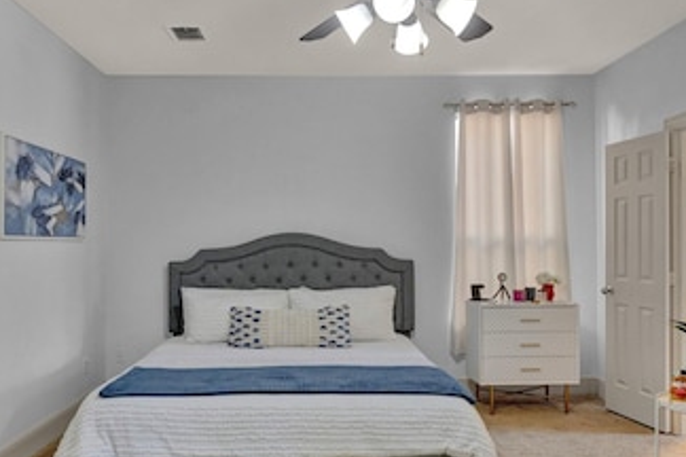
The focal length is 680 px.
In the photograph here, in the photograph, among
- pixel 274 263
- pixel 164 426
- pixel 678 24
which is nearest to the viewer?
pixel 164 426

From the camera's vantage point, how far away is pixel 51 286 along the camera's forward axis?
429 centimetres

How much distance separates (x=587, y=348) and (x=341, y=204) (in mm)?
2321

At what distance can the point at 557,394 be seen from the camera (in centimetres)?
554

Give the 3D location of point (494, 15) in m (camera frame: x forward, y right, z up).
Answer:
(4.13, 0.89, 1.25)

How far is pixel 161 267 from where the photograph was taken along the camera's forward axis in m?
5.46

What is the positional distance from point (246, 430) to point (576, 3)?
2.95 m

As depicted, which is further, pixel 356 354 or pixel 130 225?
pixel 130 225

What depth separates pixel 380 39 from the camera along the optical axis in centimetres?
458

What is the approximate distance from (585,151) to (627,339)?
162cm

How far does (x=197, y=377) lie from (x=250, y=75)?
282 centimetres

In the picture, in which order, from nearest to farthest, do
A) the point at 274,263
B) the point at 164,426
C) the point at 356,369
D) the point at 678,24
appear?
the point at 164,426 → the point at 356,369 → the point at 678,24 → the point at 274,263

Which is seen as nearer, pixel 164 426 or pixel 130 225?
pixel 164 426

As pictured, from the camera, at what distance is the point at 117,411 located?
122 inches

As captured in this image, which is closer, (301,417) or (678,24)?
(301,417)

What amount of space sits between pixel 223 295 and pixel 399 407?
2.27 metres

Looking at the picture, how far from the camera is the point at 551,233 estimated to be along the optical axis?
558cm

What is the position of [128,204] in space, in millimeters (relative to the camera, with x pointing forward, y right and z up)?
(5445, -1732, 192)

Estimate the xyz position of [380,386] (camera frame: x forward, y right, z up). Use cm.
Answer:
(330, 18, -77)

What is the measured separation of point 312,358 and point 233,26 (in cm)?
209

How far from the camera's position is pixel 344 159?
5527mm

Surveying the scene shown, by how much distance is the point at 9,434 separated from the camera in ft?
11.9

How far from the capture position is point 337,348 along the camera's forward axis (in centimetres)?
459
